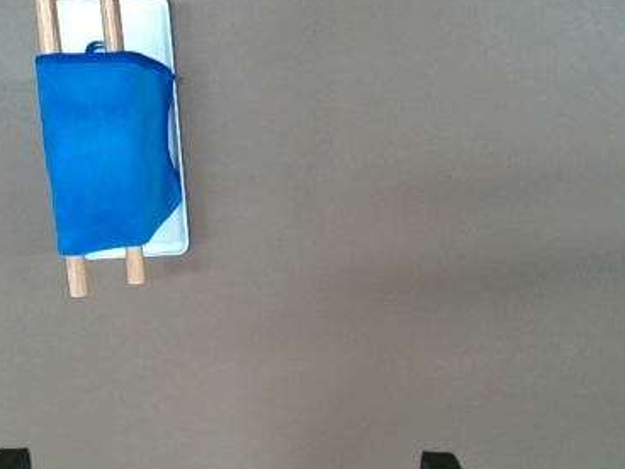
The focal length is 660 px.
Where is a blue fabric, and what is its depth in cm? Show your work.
Pixel: (104, 101)
Endpoints: (102, 54), (122, 244)
Size in the image = sqrt((122 - 102)^2 + (244 - 54)^2) = 191 px
True size: about 14.8 cm
Distance = focal length * true size / size in the image = 660 * 14.8 / 191 = 51.1 cm
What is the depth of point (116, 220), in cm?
52.2
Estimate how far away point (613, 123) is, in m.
0.617
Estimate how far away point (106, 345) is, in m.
0.668
